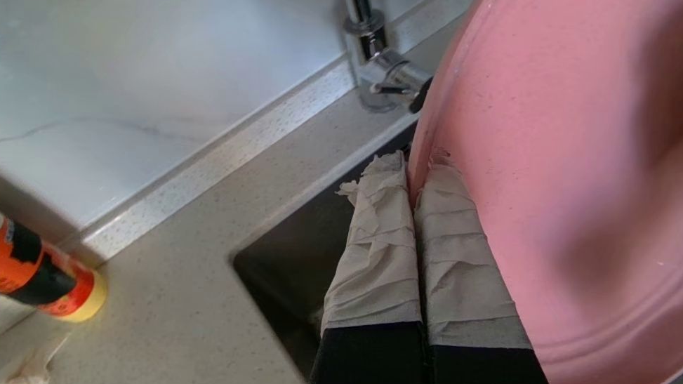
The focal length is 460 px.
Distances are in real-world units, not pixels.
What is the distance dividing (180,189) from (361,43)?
268mm

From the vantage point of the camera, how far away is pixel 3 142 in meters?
0.409

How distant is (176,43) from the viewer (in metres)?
0.446

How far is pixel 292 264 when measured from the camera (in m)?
0.529

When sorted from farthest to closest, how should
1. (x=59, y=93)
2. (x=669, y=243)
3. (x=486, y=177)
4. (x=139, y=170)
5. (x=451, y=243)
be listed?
(x=139, y=170) → (x=59, y=93) → (x=669, y=243) → (x=486, y=177) → (x=451, y=243)

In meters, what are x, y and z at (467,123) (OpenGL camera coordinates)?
(0.039, 0.021, -0.140)

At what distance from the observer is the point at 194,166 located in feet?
1.782

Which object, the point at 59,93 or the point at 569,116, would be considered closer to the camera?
the point at 569,116

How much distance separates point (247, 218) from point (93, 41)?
0.234 metres

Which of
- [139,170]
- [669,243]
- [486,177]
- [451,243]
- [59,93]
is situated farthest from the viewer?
[139,170]

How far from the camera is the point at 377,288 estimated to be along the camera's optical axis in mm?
88

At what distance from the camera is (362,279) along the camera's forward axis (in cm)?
9.1

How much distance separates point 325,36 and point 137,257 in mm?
336

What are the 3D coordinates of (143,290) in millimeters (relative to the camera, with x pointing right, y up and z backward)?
(-216, -107, -510)

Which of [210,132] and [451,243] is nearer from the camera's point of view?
[451,243]

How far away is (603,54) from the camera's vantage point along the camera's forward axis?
0.147m

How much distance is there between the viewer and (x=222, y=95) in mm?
512

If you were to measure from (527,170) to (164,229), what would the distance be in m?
0.485

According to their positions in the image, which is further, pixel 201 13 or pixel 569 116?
pixel 201 13

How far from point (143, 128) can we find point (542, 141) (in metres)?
0.428

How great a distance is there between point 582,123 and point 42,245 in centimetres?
46.6

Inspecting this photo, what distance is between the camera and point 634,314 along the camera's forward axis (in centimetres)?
18.7

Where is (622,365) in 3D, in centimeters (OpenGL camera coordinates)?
(11.3, -7.0, -17.9)
